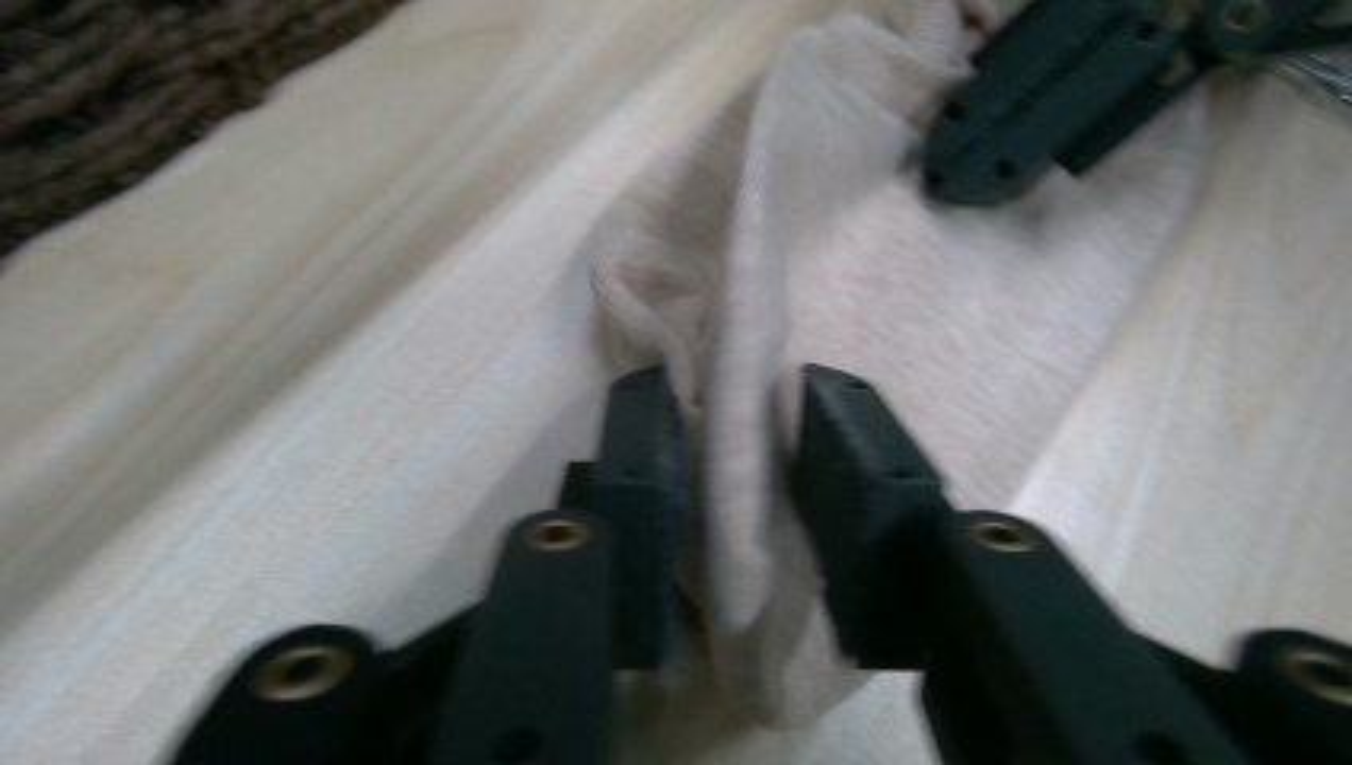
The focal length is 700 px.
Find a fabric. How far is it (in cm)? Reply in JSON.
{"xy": [782, 262], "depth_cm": 10.8}
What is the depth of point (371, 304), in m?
0.12
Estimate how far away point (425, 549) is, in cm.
10.6
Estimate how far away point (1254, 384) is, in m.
0.14
